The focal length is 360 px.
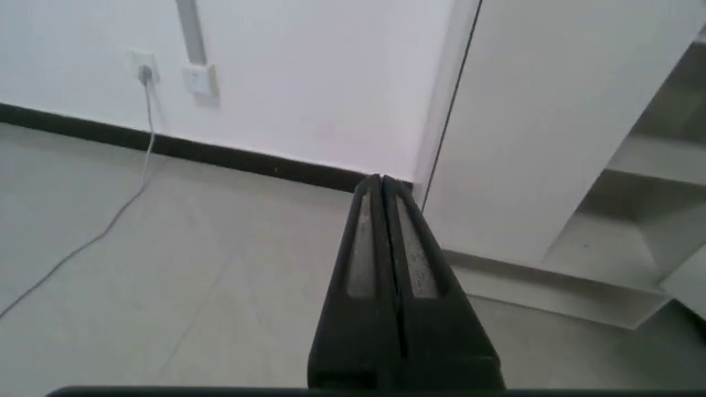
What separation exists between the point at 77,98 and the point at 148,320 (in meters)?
0.72

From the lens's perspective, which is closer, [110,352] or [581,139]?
[581,139]

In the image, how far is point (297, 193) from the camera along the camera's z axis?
3.369 ft

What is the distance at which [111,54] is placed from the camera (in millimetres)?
932

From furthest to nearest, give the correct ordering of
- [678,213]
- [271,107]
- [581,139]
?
[271,107] > [678,213] > [581,139]

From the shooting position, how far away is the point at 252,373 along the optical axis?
0.70 m

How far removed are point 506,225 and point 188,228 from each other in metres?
0.76

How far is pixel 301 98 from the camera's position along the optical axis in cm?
91.1

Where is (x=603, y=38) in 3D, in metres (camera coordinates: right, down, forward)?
(0.330, -0.213, 0.453)

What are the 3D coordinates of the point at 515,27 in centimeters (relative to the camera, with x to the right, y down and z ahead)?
(21.9, -23.0, 46.3)

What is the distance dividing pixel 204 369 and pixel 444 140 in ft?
2.04

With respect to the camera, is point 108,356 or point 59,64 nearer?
point 108,356

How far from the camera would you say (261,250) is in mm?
896

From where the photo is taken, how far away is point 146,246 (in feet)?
2.93

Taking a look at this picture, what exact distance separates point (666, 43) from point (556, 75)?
4.93 inches

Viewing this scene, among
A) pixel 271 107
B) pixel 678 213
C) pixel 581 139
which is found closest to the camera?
pixel 581 139

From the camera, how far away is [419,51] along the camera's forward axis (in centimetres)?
78.2

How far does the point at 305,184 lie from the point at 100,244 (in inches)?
21.10

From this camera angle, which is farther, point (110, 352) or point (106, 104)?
point (106, 104)

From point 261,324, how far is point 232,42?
654 millimetres

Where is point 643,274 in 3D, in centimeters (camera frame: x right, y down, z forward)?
(60.0, 14.3, 71.4)

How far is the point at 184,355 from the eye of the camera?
71.9 centimetres

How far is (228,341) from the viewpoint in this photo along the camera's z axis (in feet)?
2.43
